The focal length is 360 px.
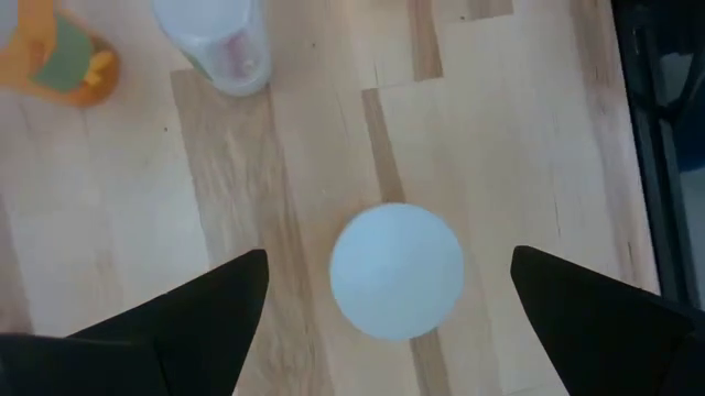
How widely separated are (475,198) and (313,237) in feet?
0.287

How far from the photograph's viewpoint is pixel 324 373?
18.6 centimetres

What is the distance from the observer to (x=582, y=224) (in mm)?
194

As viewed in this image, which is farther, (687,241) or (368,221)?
(687,241)

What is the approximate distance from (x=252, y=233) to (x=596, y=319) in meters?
0.148

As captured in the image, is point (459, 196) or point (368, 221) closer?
point (368, 221)

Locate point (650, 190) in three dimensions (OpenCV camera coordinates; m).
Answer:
(0.163, -0.006, 0.195)

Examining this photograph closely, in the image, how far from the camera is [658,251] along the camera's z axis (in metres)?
0.197

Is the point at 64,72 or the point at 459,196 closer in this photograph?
the point at 64,72

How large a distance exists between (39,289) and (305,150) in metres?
0.147

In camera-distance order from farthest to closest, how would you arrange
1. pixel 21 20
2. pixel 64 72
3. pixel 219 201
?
1. pixel 219 201
2. pixel 64 72
3. pixel 21 20

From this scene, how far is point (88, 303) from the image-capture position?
0.573 ft

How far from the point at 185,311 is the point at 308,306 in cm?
12.2

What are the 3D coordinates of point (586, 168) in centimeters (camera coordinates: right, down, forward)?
(12.6, -1.8, 19.3)

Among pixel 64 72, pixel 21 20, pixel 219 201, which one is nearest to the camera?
pixel 21 20

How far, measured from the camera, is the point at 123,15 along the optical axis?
171 mm

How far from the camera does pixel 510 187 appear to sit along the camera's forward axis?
0.190m

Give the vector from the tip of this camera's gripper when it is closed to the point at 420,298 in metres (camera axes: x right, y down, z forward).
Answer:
(0.011, 0.013, 0.009)

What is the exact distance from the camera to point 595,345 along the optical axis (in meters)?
0.073

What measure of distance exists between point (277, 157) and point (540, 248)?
14.8 centimetres

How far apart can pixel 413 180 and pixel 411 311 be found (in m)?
0.084

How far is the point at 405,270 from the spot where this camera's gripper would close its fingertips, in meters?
0.011

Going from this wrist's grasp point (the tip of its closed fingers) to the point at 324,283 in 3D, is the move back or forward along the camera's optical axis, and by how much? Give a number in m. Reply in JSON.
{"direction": "forward", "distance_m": 0.075}

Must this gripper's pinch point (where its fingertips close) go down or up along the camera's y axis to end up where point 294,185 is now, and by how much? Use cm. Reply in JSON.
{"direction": "up", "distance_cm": 2.7}

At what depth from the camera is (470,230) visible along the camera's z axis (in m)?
0.190

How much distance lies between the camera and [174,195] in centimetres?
17.6

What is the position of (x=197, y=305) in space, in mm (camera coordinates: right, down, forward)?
(-31, 20, 70)
